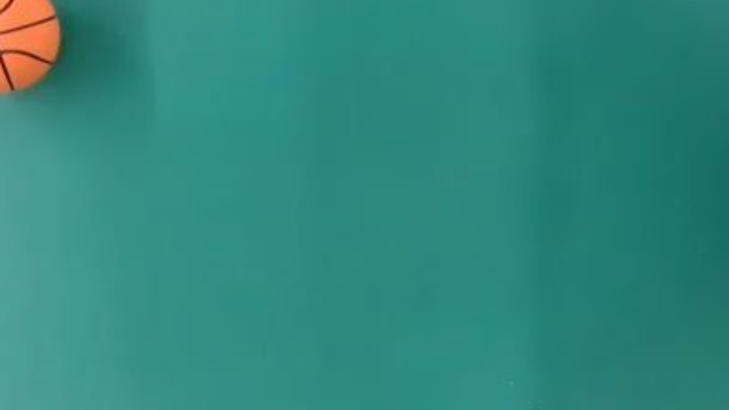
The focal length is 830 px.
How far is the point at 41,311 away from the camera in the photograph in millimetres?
454

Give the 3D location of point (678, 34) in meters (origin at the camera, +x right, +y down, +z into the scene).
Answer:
(0.168, -0.091, 0.439)

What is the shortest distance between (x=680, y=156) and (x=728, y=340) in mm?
103

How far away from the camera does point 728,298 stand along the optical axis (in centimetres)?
43.9

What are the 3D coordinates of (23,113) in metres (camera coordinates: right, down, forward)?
(-0.179, -0.048, 0.454)

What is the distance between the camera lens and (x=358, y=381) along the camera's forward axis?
17.61 inches

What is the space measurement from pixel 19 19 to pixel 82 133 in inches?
2.76

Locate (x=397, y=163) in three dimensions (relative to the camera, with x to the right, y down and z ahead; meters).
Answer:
(0.018, -0.022, 0.445)

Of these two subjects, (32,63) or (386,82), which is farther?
(386,82)

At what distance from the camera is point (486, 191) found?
0.443 metres

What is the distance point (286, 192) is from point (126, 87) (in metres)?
0.101

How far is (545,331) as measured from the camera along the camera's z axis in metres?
0.443

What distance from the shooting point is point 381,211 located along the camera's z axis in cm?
44.6

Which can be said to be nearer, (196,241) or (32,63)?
(32,63)

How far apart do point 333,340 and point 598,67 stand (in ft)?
0.670

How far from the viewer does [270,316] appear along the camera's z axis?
1.473 feet

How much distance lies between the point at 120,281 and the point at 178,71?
0.379 feet

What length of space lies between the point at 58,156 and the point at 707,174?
1.135ft

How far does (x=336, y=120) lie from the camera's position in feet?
1.465

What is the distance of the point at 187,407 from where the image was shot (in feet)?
1.480
